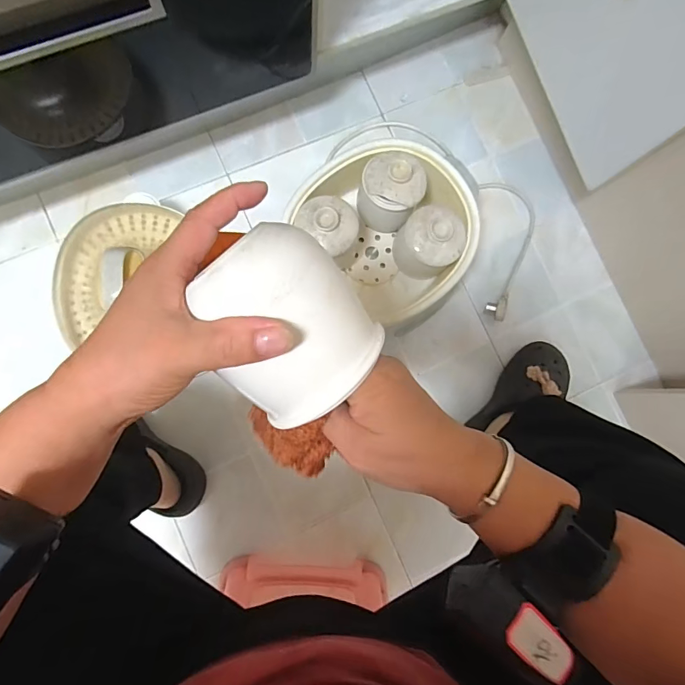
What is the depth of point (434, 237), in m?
0.577
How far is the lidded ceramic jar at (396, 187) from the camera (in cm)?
63.0
